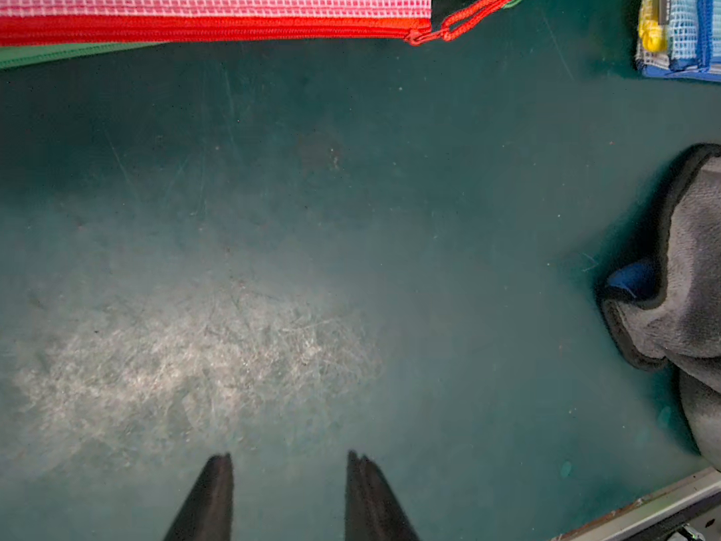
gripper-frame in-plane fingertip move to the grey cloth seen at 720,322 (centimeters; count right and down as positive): 27.1, 8.6
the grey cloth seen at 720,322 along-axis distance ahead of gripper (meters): 0.169
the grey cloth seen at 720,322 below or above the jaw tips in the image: above
